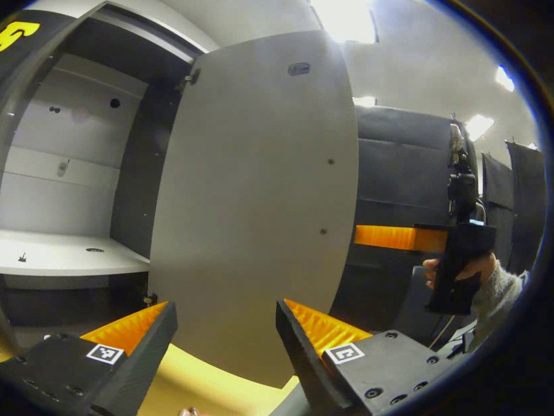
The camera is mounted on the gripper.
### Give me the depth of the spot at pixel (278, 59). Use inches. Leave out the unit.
13.0

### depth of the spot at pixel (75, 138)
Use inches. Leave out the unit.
13.5

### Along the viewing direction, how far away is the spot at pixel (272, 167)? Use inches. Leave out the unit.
12.7

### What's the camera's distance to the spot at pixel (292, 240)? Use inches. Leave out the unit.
12.0

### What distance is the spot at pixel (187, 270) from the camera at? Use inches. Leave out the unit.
14.6

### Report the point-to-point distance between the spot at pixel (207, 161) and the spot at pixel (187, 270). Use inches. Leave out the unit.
9.6

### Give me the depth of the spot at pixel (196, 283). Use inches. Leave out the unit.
14.2

